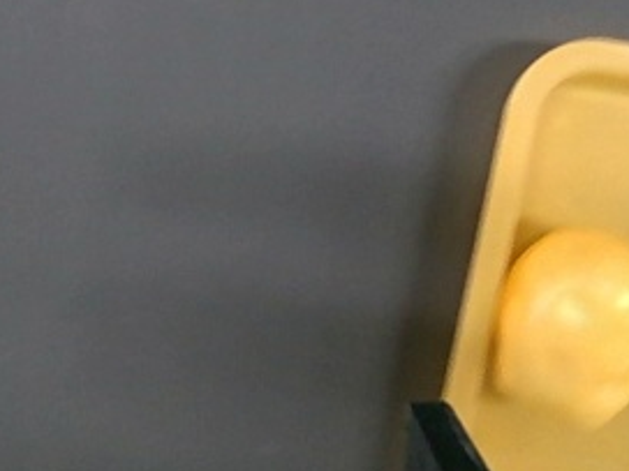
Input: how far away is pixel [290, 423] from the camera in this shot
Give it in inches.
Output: 18
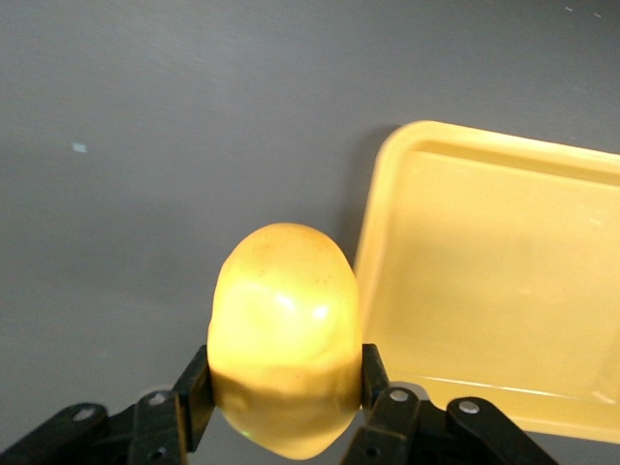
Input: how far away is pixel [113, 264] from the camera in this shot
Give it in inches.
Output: 13
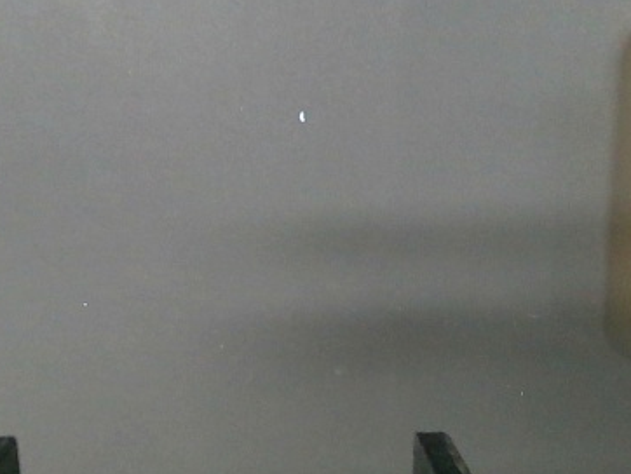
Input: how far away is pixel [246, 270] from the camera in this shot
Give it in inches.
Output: 20
